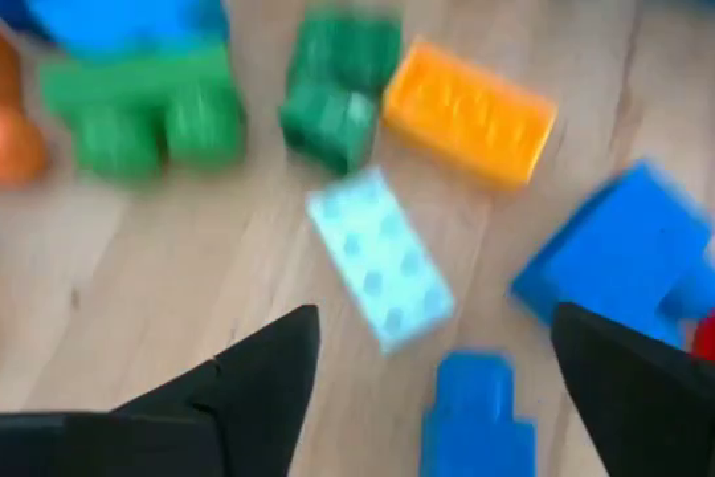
Which side of the image, left or right, is nearer to the blue block at (478,444)?
right
If you read the photo like a line of English text, does the blue block at (478,444) come before or after the middle?
after
